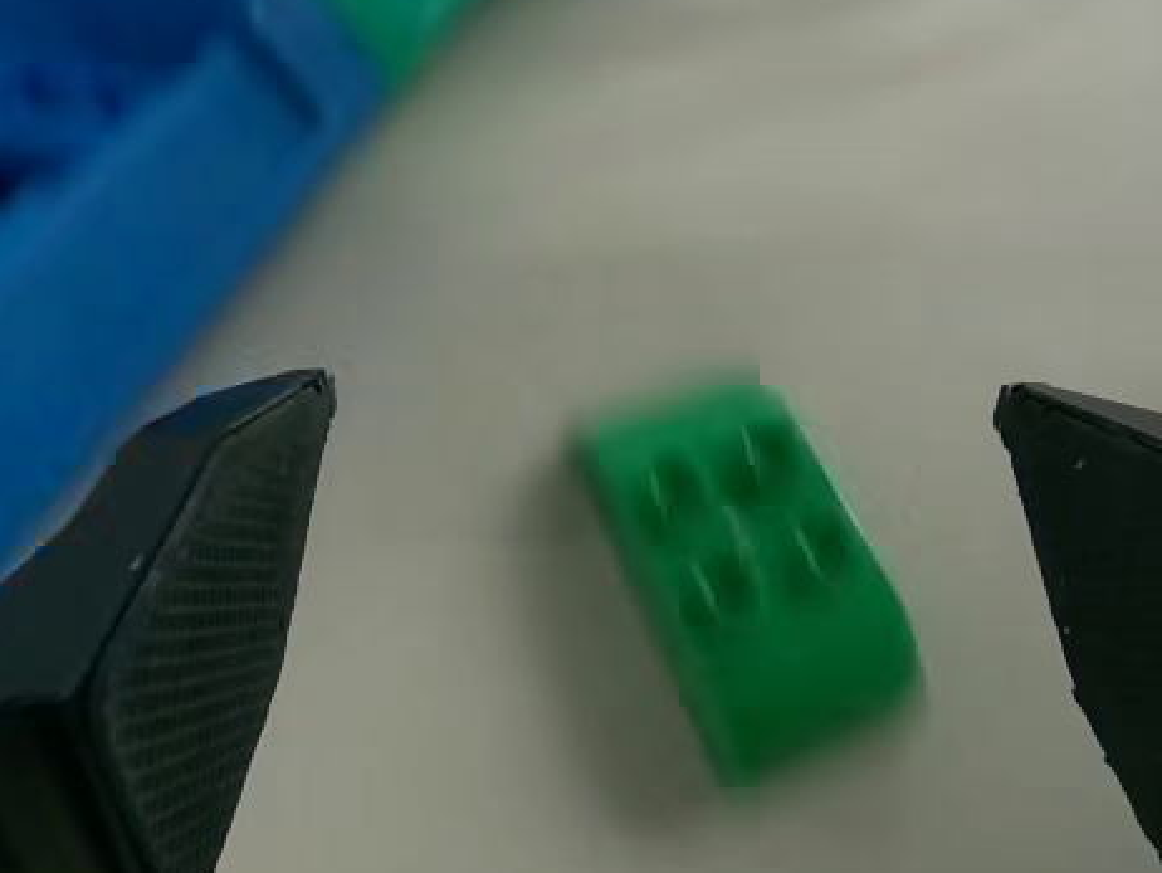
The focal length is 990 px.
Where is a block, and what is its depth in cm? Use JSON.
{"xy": [750, 572], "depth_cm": 14.1}
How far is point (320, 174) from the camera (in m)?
0.166
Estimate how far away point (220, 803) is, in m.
0.071
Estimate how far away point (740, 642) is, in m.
0.136
